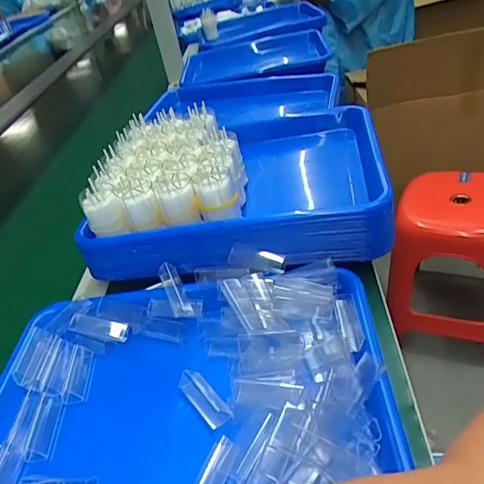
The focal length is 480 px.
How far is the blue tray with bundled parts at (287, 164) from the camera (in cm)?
55.5
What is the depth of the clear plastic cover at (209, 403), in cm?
39.5
